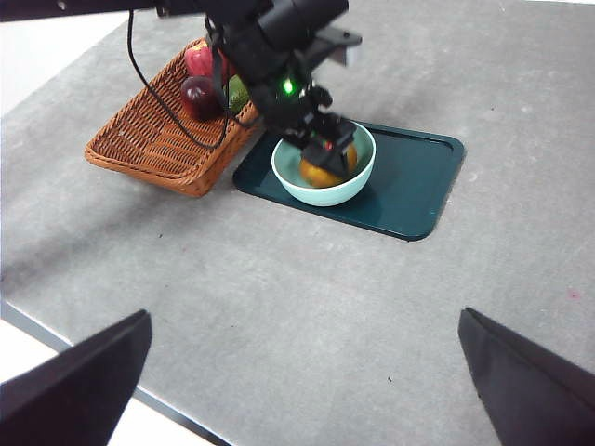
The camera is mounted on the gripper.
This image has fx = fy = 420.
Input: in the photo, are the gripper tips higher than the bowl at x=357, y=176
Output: no
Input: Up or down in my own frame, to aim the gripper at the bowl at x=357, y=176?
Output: down
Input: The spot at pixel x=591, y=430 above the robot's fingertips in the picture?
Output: no
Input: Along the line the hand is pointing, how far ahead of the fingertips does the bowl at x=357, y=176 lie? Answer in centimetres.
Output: 34.0 cm
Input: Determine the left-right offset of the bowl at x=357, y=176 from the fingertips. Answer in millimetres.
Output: 57 mm to the right
